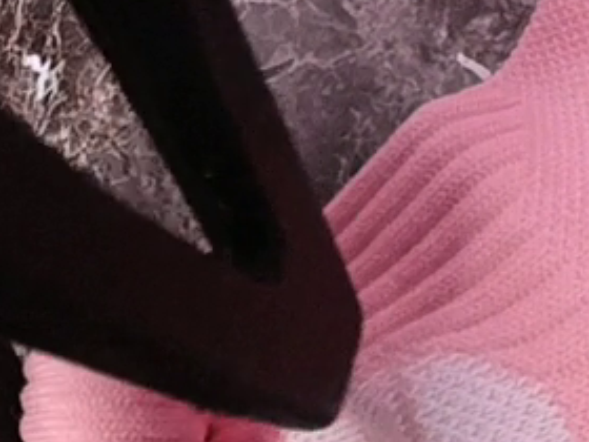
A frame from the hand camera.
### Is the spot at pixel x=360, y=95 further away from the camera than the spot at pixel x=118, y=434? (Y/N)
Y

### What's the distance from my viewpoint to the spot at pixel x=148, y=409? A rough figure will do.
approx. 9 cm

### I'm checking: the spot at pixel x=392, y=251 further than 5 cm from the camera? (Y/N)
Y

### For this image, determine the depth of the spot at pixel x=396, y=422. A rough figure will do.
approx. 8 cm

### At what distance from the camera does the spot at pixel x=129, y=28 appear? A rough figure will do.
approx. 6 cm

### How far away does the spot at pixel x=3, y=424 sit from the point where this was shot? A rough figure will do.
approx. 10 cm

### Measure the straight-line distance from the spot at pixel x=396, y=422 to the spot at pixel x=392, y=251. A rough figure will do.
approx. 2 cm

